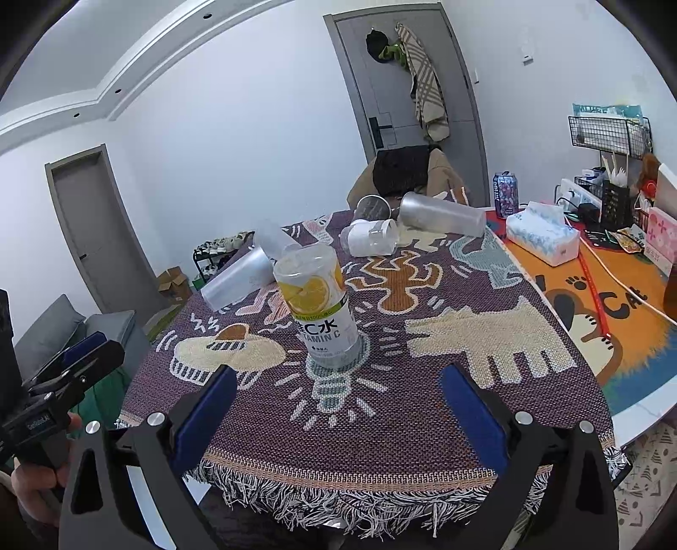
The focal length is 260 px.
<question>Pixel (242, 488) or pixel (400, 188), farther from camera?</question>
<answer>pixel (400, 188)</answer>
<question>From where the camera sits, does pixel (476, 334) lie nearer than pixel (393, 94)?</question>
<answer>Yep.</answer>
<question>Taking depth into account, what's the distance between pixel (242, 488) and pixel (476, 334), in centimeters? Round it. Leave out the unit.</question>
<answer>30</answer>
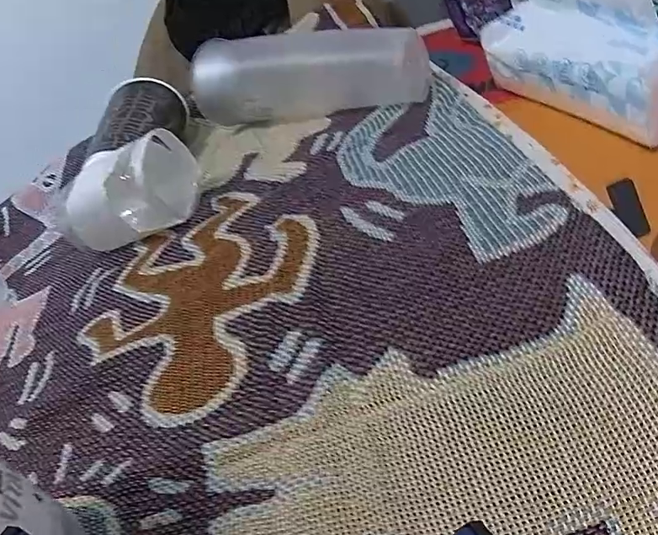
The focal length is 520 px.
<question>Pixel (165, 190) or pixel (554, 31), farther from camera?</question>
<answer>pixel (165, 190)</answer>
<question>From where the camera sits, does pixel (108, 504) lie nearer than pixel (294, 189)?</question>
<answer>Yep.</answer>
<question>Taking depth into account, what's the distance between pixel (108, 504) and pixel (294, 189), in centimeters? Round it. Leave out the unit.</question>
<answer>23</answer>
